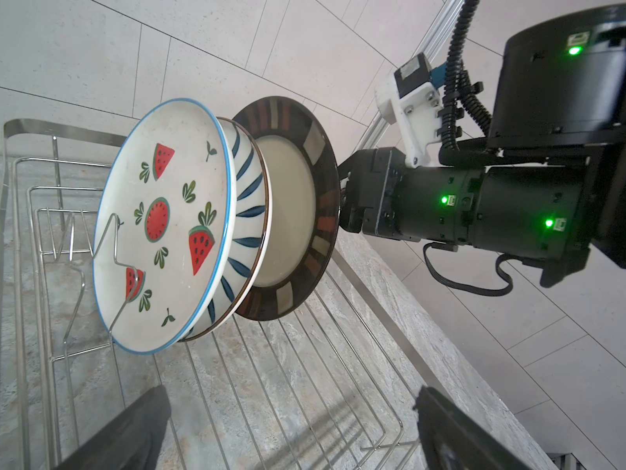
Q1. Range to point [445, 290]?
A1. 65.7 cm

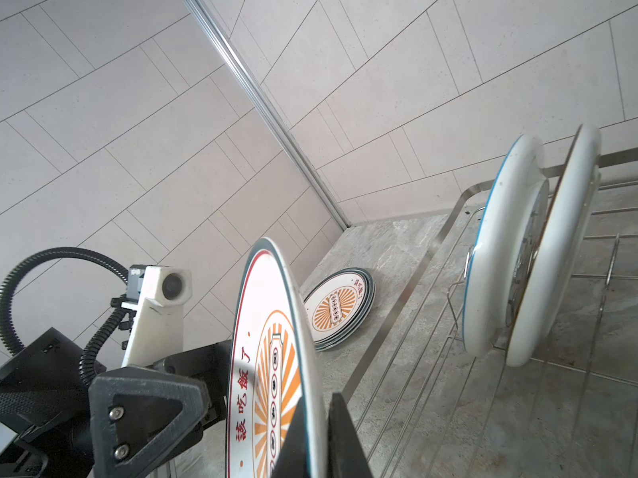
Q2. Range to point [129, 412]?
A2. 16.7 cm

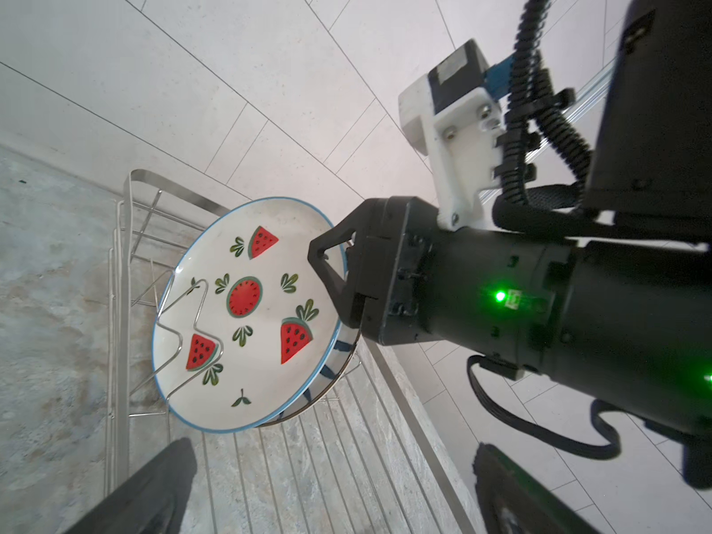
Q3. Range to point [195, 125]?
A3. 41.1 cm

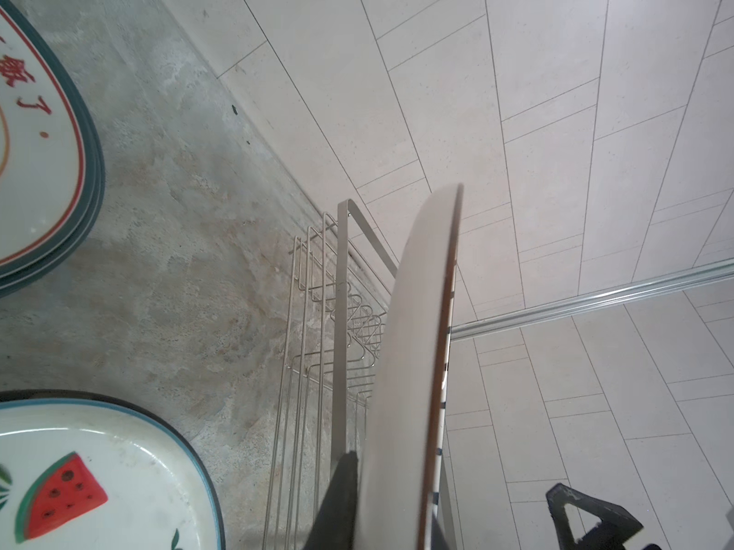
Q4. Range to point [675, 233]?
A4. 66.3 cm

